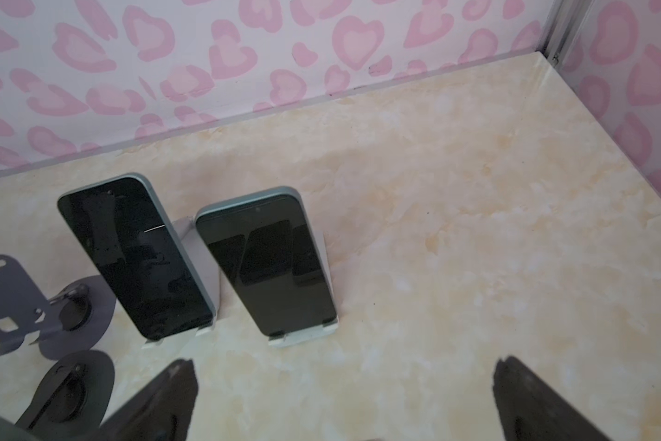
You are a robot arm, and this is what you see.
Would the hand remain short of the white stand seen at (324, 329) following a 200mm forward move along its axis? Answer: No.
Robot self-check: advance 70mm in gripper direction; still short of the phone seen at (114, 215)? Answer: Yes.
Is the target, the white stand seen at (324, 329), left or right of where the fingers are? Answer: Left.
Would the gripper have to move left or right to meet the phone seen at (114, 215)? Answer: Left.
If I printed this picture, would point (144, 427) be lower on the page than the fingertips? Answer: Yes.
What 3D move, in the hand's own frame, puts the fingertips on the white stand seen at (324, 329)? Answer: Left 17mm, then down 139mm, then forward 143mm.
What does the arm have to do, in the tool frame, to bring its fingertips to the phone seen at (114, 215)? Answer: Left 182mm, then down 33mm, then forward 152mm.
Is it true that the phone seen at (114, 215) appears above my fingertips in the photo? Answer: Yes.
